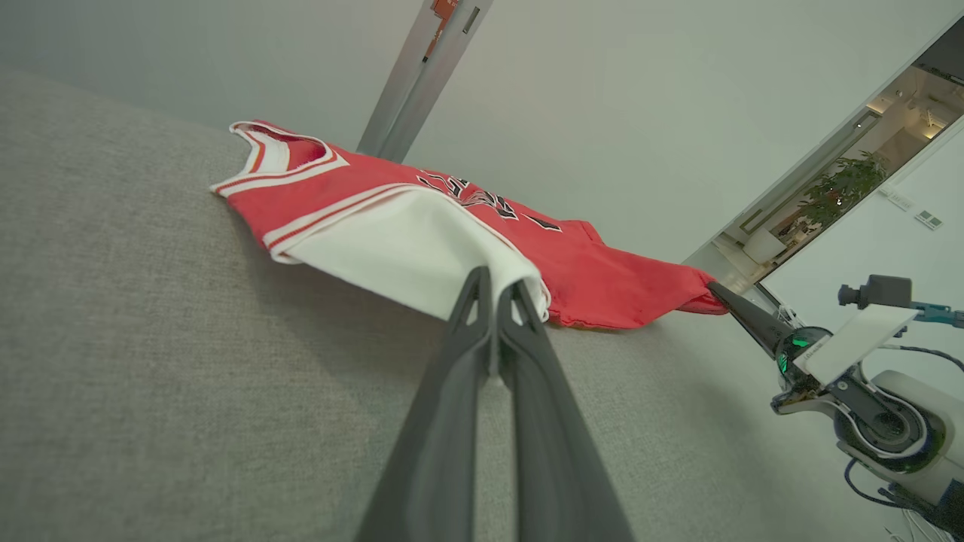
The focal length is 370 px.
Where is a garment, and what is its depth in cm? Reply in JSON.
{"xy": [393, 224], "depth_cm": 14.3}
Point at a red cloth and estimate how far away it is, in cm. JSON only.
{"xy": [617, 288], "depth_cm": 33.4}
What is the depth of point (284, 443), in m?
0.121
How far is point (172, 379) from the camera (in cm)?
11.6
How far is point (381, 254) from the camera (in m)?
0.137
